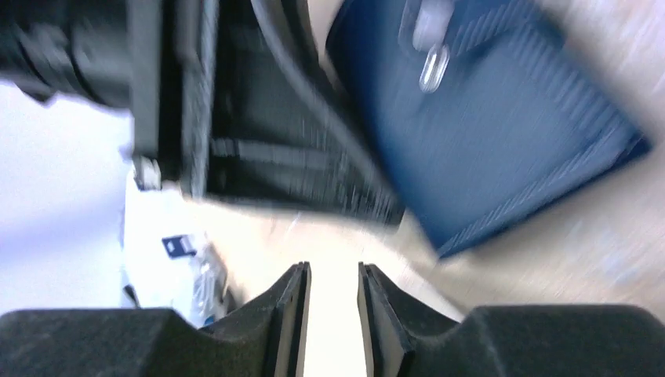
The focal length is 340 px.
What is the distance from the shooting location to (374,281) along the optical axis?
11.2 centimetres

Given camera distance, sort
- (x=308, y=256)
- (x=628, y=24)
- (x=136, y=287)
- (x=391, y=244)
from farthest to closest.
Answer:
(x=136, y=287)
(x=308, y=256)
(x=391, y=244)
(x=628, y=24)

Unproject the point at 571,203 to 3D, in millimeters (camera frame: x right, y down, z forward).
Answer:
(75, 3, 109)

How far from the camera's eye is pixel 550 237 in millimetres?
114

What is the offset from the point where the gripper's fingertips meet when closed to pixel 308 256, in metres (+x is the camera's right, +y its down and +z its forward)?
(-0.017, 0.005, 0.072)

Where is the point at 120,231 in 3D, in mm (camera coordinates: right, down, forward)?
(-451, 81, 698)

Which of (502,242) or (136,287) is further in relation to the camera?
(136,287)

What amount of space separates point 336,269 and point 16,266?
0.728 m

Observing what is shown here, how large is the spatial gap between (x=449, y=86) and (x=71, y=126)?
65.2 centimetres

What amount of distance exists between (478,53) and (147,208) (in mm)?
357

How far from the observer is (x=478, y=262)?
0.438ft

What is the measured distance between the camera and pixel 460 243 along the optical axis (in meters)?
0.115

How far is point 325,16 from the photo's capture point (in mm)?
191

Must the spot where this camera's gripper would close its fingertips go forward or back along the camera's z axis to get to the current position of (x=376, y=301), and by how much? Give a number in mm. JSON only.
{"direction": "back", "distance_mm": 52}

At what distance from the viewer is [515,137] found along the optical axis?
100 millimetres

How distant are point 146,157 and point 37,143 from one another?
0.595 m

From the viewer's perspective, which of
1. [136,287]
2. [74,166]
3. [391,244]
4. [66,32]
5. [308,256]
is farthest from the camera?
[74,166]

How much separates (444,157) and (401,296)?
0.162 feet

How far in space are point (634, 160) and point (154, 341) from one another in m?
0.123

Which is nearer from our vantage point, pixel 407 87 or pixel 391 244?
pixel 407 87

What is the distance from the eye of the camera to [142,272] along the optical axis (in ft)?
1.236

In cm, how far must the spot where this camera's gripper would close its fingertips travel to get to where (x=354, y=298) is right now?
4.9

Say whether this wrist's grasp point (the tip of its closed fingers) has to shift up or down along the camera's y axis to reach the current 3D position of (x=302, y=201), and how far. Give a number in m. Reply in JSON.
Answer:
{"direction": "up", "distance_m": 0.032}

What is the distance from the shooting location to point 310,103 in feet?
0.411

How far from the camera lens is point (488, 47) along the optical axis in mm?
102

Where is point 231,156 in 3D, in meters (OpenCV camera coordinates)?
(-0.042, -0.014, 0.133)

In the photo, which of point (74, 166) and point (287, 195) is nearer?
point (287, 195)
